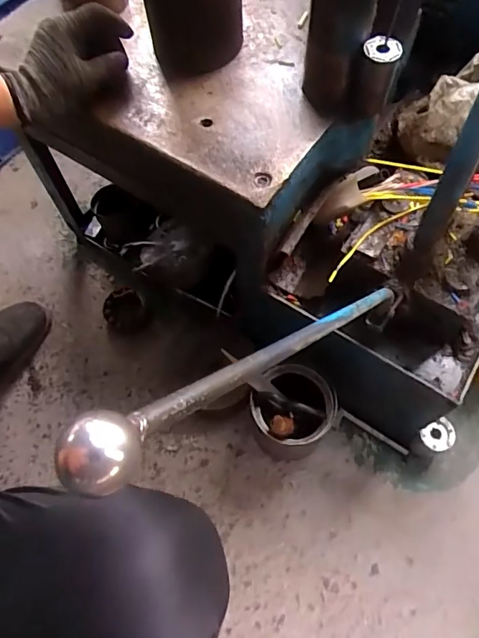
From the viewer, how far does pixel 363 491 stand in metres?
0.796

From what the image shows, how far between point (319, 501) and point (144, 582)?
51.9 centimetres

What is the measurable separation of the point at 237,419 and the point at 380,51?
58.7 centimetres

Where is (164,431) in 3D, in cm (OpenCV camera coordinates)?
(-13.1, 19.5, 86.3)

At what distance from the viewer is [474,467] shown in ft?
2.624

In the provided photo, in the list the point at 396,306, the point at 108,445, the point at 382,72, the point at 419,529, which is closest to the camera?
the point at 108,445

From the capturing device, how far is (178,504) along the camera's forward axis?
0.378 metres

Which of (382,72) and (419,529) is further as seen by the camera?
(419,529)

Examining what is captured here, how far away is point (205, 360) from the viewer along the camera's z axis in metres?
0.850

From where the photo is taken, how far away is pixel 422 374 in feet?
1.992

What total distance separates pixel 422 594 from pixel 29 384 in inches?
28.58

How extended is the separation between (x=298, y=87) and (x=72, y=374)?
61.9 centimetres

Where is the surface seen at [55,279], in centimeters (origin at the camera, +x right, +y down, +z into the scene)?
(-36.5, -8.0, 96.3)

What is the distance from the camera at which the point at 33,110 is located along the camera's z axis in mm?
523

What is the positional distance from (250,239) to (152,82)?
0.226 m

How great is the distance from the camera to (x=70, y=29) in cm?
50.2

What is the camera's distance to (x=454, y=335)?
1.978 ft

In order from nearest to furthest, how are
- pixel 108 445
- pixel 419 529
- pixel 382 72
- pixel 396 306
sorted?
pixel 108 445
pixel 382 72
pixel 396 306
pixel 419 529

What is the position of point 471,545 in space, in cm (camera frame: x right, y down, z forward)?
(35.2, 34.3, 75.7)

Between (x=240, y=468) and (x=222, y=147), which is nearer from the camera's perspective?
(x=222, y=147)

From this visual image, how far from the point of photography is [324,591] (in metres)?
0.741

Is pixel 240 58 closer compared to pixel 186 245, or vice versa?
pixel 240 58

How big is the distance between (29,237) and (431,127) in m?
0.795
